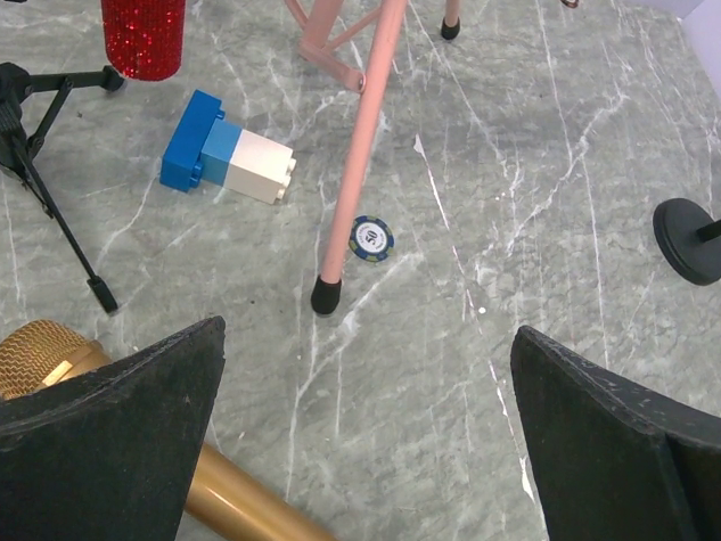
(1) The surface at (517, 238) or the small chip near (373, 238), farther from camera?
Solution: the surface at (517, 238)
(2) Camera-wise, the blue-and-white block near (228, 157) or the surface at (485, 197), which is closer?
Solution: the blue-and-white block near (228, 157)
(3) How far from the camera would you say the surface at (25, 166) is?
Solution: 28.3 cm
